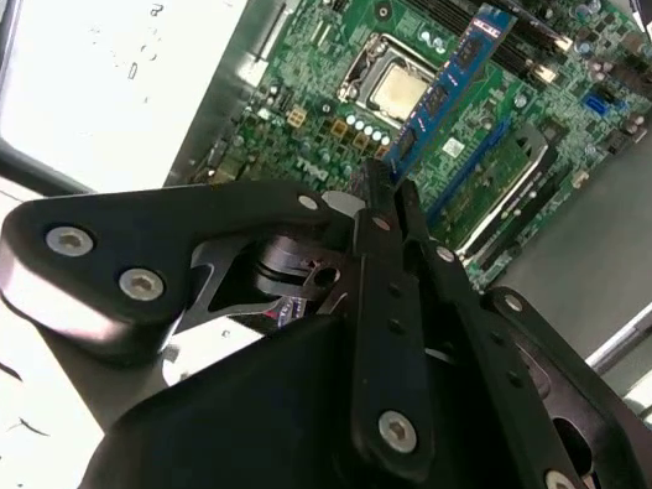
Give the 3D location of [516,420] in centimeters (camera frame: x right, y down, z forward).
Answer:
(3.0, 2.7, 7.6)

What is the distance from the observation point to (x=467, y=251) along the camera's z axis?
320mm

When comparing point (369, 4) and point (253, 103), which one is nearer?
point (369, 4)

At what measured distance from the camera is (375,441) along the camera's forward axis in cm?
6.4

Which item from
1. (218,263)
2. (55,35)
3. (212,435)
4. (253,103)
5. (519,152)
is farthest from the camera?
(253,103)

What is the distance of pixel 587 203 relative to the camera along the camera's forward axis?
35.3 cm

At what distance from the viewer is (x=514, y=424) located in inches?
2.95

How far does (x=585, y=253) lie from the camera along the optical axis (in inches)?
13.06

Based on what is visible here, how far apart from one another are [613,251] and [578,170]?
7.8 centimetres

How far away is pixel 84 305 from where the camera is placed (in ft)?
0.230

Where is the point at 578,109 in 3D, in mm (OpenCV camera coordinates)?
(179, -96, 335)

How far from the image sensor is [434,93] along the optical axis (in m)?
0.159

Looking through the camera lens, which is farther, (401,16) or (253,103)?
(253,103)

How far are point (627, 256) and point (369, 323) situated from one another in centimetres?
27.8

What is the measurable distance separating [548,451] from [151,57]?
19.8 centimetres

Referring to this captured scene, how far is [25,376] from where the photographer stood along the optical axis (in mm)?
80

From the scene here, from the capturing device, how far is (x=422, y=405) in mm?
73

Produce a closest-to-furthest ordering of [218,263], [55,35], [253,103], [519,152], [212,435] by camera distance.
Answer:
[212,435], [218,263], [55,35], [519,152], [253,103]

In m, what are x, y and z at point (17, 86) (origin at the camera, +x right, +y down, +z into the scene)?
(-0.131, -0.068, 0.211)

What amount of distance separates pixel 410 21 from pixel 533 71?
3.46 inches

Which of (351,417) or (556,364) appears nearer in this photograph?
(351,417)

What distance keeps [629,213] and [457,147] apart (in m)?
0.123
